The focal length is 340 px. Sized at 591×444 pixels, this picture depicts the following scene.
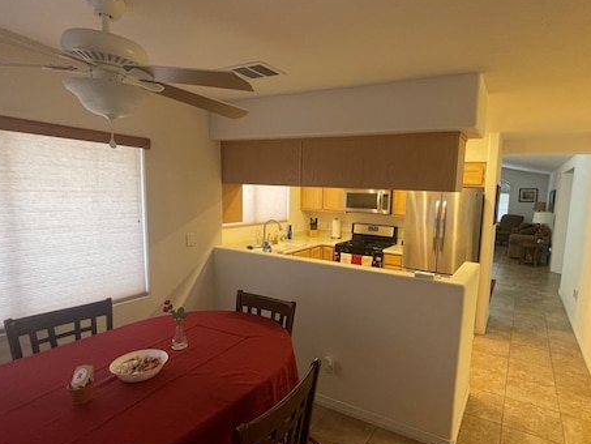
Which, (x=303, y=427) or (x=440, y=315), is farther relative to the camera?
(x=440, y=315)

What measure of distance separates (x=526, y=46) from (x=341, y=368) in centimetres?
238

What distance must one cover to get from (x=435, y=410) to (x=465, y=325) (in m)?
0.61

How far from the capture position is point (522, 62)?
69.3 inches

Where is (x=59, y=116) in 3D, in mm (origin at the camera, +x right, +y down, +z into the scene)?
(-1407, -635, 2339)

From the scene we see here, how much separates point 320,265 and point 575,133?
141 inches

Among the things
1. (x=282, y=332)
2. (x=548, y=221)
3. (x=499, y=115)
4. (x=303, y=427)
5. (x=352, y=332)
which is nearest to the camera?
(x=303, y=427)

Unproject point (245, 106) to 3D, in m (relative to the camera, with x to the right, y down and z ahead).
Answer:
(-0.40, -1.01, 3.12)

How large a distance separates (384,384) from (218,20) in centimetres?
242

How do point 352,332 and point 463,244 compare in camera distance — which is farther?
point 463,244

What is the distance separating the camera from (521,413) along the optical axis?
2406 millimetres

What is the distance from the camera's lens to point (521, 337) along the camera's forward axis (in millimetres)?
3700

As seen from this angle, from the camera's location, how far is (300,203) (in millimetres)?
4903

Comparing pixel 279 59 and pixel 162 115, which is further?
pixel 162 115

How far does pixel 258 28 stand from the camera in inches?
67.2

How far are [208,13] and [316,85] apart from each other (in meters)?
1.08

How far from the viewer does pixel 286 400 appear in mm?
1160

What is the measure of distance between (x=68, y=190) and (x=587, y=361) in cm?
475

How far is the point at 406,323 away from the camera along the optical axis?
2.23 metres

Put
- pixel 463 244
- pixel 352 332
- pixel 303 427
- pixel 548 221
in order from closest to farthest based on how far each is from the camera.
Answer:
pixel 303 427
pixel 352 332
pixel 463 244
pixel 548 221

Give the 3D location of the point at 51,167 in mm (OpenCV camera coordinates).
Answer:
(-1477, -328, 2371)

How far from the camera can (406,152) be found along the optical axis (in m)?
2.39

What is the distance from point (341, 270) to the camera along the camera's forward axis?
251 centimetres
